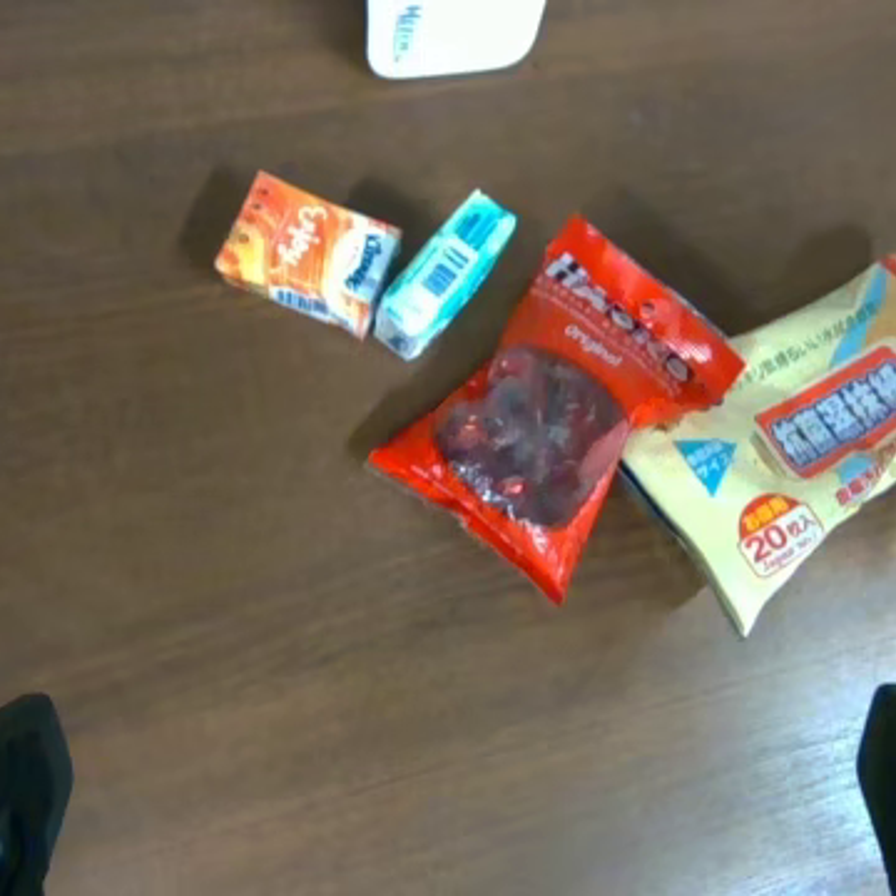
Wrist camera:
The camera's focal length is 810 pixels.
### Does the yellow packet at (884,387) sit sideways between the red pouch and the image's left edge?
no

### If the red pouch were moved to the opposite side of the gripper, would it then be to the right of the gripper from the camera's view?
no

